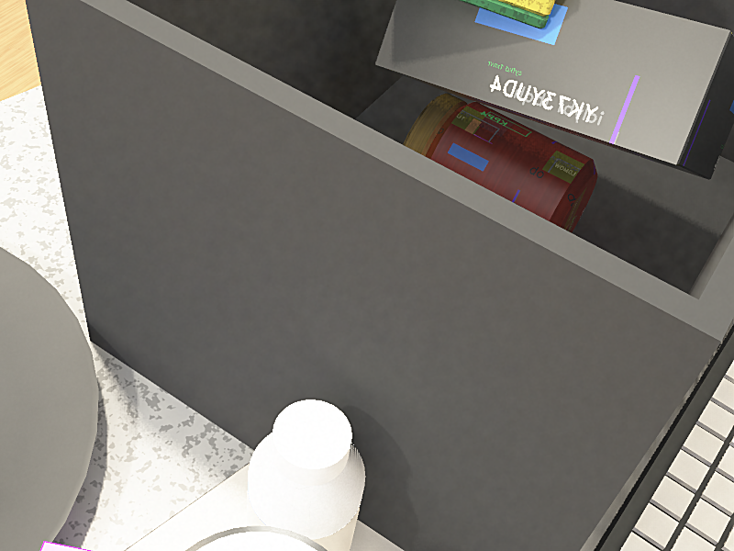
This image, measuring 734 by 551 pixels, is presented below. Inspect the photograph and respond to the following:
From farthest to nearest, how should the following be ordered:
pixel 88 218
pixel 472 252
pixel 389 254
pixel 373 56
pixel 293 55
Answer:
1. pixel 373 56
2. pixel 293 55
3. pixel 88 218
4. pixel 389 254
5. pixel 472 252

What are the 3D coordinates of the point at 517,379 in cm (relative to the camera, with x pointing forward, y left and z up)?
(31.1, -5.0, -3.5)

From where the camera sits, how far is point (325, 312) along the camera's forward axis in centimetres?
35.1

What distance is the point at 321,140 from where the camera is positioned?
293mm

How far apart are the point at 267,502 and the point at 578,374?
140mm

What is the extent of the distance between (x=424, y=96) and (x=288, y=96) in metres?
0.36

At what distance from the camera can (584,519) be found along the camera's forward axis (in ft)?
1.11

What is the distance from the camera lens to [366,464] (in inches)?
15.99

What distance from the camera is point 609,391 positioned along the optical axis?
29.0 cm

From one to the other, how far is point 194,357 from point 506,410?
0.17 m

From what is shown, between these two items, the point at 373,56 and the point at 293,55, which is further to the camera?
the point at 373,56

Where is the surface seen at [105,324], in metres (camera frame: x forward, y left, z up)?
(0.469, 0.130, -0.025)

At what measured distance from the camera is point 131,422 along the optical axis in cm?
46.4

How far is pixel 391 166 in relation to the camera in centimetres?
28.2

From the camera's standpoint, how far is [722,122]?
46.4 cm

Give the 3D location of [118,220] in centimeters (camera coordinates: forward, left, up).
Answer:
(39.6, 10.5, 2.3)

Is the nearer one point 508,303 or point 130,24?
point 508,303

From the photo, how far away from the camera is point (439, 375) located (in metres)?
0.34

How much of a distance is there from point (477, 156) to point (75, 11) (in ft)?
0.83

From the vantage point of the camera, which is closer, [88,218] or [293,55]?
[88,218]

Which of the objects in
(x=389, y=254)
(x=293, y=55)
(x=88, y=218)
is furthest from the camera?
(x=293, y=55)

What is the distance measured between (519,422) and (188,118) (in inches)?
6.13

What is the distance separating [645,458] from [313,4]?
0.29 metres
